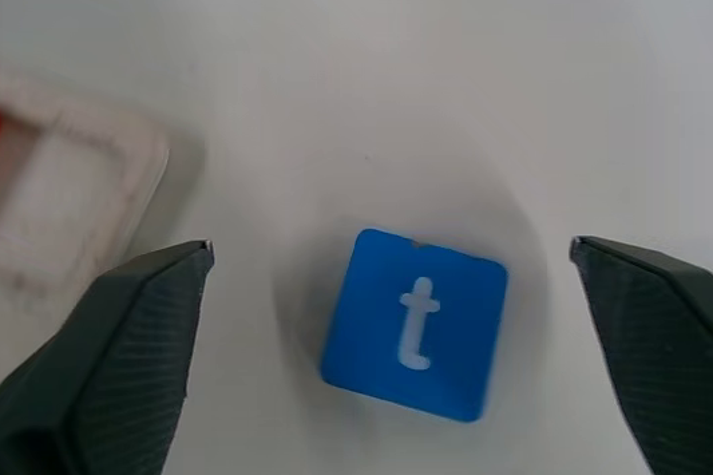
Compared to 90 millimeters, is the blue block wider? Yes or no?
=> No.
